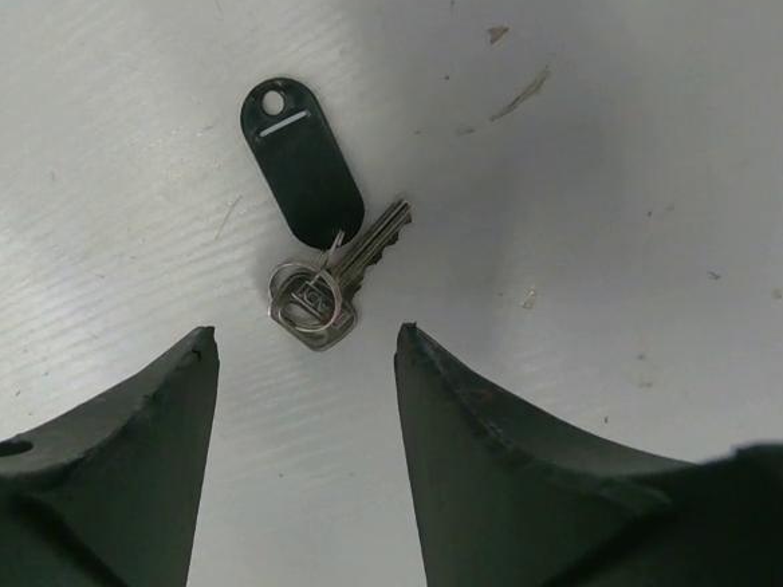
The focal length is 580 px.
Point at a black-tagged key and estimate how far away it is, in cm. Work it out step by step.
Position in the image: (291, 141)
Edges: (266, 181), (337, 146)
Size in the image = sqrt((337 - 266)**2 + (181 - 146)**2) = 79 px
Physical size ~ 2.2 cm
Distance = focal length * physical size / size in the image = 580 * 2.2 / 79 = 16.2 cm
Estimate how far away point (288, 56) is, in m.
0.149
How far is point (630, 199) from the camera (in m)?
0.148
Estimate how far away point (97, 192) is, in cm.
17.1
